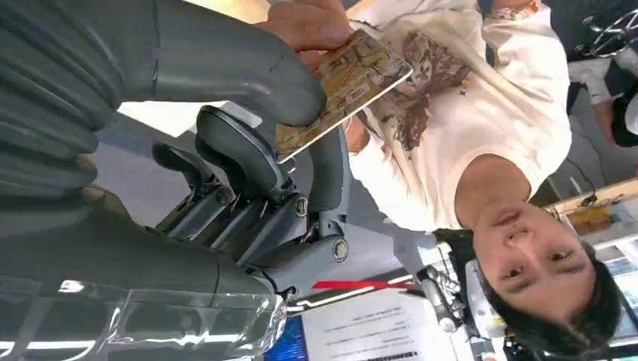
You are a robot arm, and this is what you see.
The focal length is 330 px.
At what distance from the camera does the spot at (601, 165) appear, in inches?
I'd say 78.5 inches.
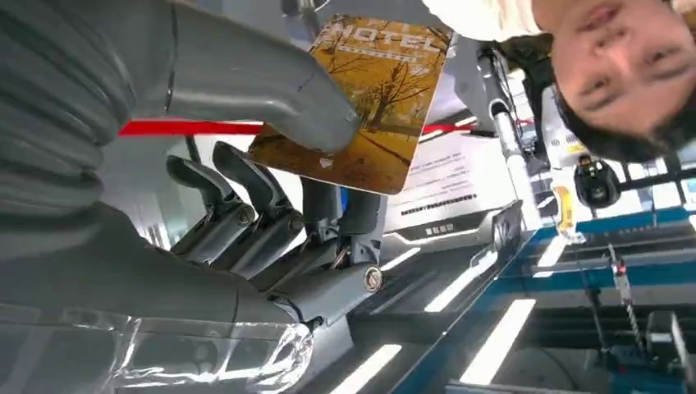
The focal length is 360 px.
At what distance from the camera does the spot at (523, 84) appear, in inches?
I'd say 71.6 inches.
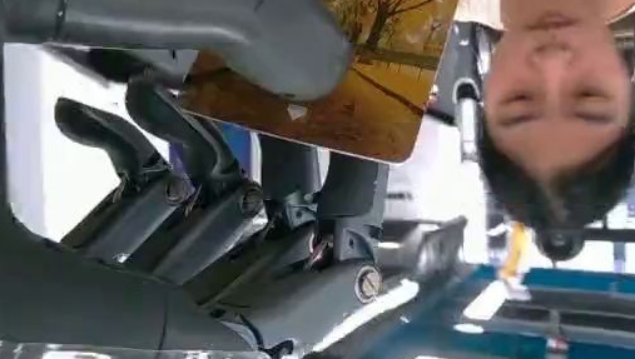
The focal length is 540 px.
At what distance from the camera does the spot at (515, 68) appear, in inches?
I'd say 21.6 inches.
